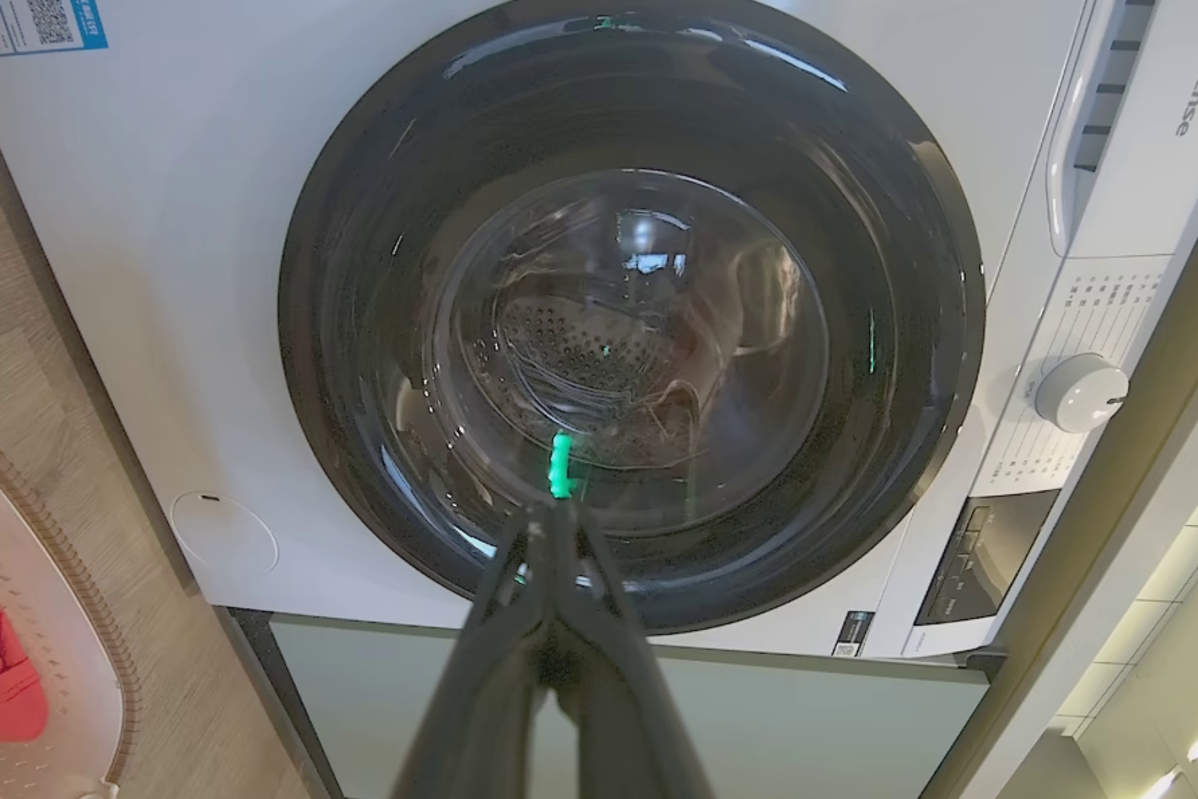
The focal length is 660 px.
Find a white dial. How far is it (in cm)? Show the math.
Position in the image: (1080, 392)
Endpoints: (1057, 426), (1103, 357)
Size in pixels = sqrt((1103 - 1057)**2 + (426 - 357)**2) = 83 px
Actual size ~ 5.3 cm
Depth = focal length * actual size / size in pixels = 660 * 5.3 / 83 = 42.1 cm
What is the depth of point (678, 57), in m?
0.337
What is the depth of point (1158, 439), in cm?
45.3
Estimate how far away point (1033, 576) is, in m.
0.583
